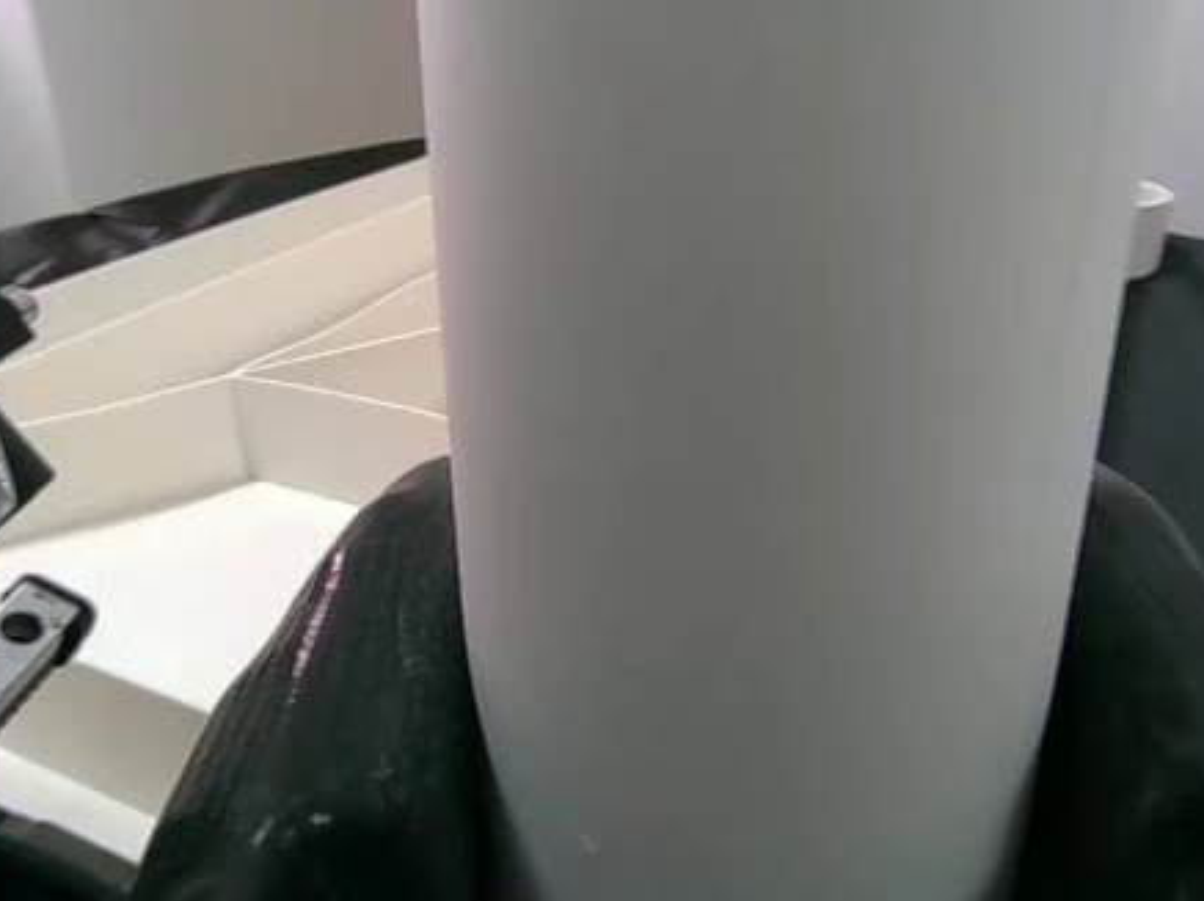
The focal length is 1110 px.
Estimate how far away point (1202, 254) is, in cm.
56.5
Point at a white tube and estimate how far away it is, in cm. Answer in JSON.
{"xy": [792, 23], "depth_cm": 5.1}
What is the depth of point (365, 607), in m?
0.06
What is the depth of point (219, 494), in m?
0.30
